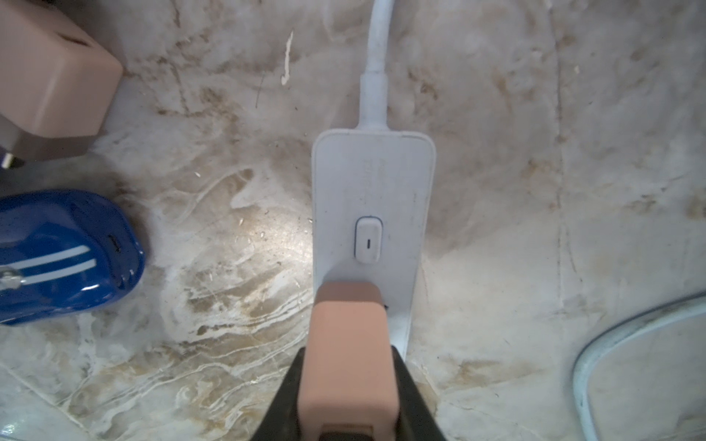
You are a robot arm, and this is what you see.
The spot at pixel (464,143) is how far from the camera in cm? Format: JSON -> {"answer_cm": 11.2}
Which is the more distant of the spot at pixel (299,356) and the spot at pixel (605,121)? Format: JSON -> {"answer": "spot at pixel (605,121)"}
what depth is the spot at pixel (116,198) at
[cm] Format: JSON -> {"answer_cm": 12.2}
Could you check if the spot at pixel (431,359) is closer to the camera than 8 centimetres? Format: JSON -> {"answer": false}
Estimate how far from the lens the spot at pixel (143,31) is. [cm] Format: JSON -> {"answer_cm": 9.8}
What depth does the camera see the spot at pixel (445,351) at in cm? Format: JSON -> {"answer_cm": 15.3}
